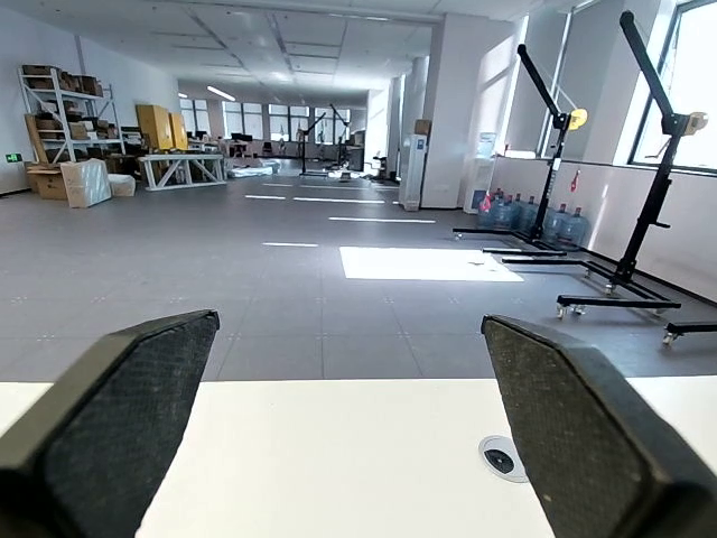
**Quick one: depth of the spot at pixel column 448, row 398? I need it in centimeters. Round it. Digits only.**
45

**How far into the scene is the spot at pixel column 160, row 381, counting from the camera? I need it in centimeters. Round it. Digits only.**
7

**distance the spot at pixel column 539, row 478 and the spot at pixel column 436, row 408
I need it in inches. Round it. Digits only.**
15

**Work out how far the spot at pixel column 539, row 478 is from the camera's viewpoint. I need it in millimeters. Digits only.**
69

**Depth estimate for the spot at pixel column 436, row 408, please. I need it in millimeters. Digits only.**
432

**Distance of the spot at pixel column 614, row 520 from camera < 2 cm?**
No

